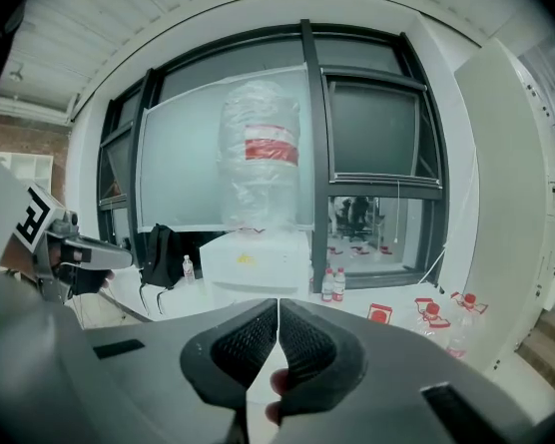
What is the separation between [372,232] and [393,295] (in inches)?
17.91

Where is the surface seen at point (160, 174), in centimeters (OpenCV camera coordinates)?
(-101.0, -42.0, 108.4)

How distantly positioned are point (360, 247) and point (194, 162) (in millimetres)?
1397

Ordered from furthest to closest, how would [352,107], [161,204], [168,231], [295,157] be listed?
[161,204] > [168,231] > [352,107] > [295,157]

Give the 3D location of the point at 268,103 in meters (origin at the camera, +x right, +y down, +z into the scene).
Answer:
(-0.024, -0.313, 0.340)

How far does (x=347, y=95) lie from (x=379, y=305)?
130.9 centimetres

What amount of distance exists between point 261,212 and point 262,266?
0.453 ft

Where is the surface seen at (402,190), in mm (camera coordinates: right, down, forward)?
(787, -205, 784)

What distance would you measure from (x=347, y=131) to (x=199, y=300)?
144.6 centimetres

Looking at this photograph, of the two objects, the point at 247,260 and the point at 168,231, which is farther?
the point at 168,231

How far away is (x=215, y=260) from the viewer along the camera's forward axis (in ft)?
1.245

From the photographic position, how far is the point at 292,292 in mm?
368

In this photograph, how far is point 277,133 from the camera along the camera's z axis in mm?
367

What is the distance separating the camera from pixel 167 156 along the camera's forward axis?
1.054m

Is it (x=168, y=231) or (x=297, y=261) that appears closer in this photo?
(x=297, y=261)

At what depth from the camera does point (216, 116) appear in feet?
3.144

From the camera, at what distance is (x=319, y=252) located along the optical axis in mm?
899

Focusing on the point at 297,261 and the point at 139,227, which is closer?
the point at 297,261

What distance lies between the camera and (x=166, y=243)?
3.096 feet

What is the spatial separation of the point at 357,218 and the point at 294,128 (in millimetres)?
814

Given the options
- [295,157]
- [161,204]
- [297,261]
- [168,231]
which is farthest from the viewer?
[161,204]

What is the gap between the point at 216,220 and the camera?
1.063 m

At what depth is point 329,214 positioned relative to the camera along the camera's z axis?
3.216ft
